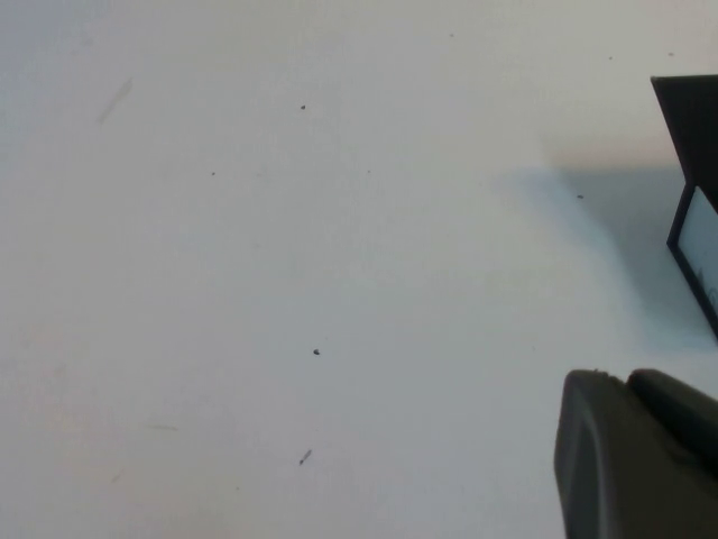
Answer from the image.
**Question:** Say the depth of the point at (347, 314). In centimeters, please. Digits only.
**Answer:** 33.3

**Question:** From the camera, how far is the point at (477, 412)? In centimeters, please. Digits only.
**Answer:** 28.5

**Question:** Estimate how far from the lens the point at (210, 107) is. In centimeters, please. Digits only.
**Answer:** 49.8

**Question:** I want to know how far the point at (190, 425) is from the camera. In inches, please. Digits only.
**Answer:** 11.7

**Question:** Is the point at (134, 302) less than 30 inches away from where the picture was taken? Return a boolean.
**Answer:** true

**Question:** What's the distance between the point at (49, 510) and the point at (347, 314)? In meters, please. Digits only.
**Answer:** 0.152

